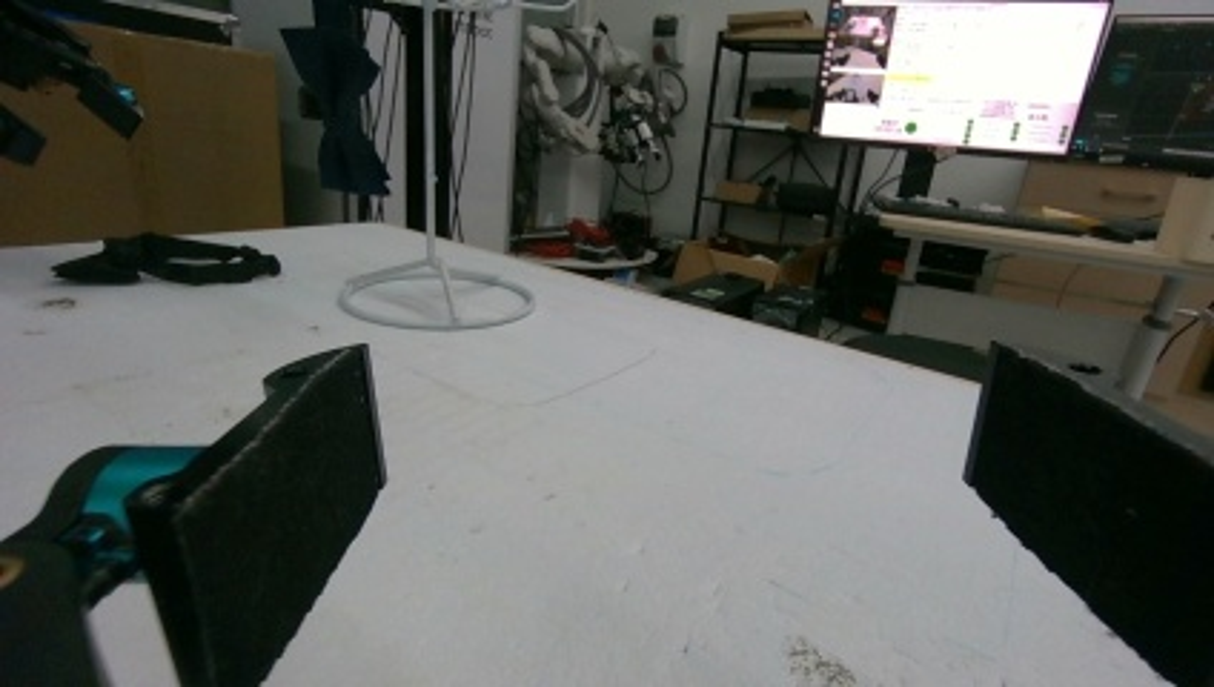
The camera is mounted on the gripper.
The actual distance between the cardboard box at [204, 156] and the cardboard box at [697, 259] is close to 1.85 m.
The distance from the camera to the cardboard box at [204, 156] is 1.62 m.
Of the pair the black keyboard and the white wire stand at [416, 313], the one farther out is the black keyboard.
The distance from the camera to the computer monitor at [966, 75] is 1.46 m.
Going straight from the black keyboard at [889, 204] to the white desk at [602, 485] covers 1.47 m.
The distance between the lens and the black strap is 0.47 m.
